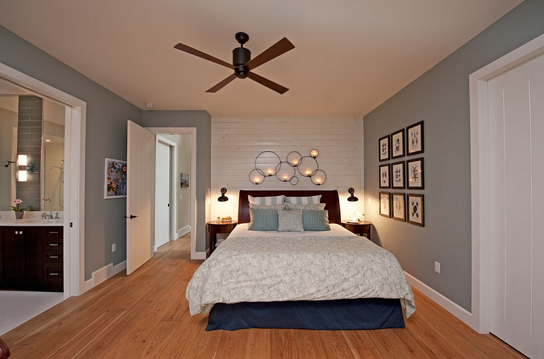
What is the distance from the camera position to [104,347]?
7.41 feet

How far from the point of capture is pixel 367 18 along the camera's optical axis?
2254 mm

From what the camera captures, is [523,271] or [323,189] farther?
[323,189]

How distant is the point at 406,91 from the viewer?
377cm

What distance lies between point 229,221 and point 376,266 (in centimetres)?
295

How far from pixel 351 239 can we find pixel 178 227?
492 cm

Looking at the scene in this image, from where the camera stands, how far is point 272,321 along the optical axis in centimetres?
258

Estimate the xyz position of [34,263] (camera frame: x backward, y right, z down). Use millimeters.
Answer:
(-3432, -2895, 1023)

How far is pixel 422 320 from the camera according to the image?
2.70m

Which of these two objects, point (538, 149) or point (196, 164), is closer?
point (538, 149)

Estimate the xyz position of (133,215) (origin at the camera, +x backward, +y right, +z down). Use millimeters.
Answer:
(-4109, -2022, 520)

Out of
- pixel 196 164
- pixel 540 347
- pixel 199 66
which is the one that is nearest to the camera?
pixel 540 347

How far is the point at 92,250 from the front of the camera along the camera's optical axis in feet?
11.8

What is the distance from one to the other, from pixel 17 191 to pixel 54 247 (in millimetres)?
1322

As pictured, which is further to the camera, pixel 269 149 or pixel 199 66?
pixel 269 149

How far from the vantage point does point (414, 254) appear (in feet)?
11.7

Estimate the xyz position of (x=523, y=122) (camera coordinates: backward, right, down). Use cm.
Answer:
(-215, 192, -44)

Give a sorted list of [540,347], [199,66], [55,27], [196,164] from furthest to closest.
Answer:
[196,164], [199,66], [55,27], [540,347]

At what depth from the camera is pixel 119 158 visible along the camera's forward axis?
4270 mm

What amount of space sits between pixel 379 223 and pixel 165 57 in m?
3.94

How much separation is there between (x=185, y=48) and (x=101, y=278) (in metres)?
3.25

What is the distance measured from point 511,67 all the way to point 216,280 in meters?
2.99

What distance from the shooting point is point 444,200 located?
117 inches
